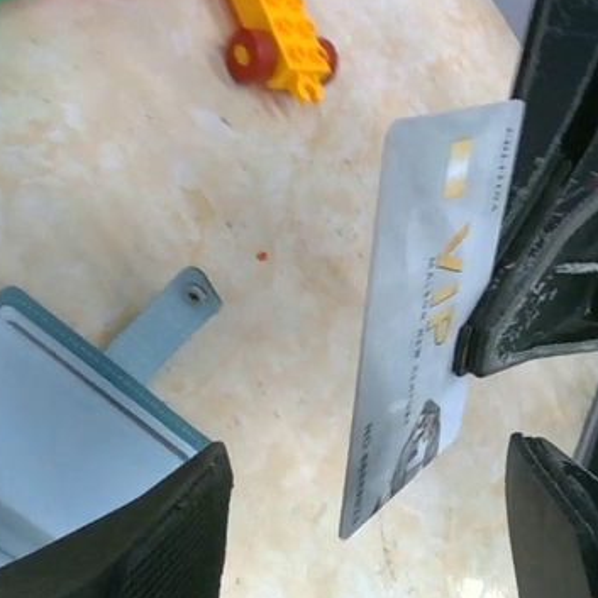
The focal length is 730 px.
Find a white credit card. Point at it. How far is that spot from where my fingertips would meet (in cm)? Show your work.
Where the fingertips would meet: at (379, 456), depth ≈ 14.9 cm
White credit card: at (449, 149), depth ≈ 13.2 cm
Forward = object depth - fingertip depth = 13.2 - 14.9 = -1.7 cm
Right of the fingertips ≈ 1.3 cm
Down from the fingertips ≈ -5.7 cm
Distance = sqrt(forward^2 + right^2 + down^2) = sqrt((-1.7)^2 + 1.3^2 + (-5.7)^2) = 6.1 cm
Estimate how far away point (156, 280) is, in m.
0.318
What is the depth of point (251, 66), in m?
0.379
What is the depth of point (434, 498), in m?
0.394
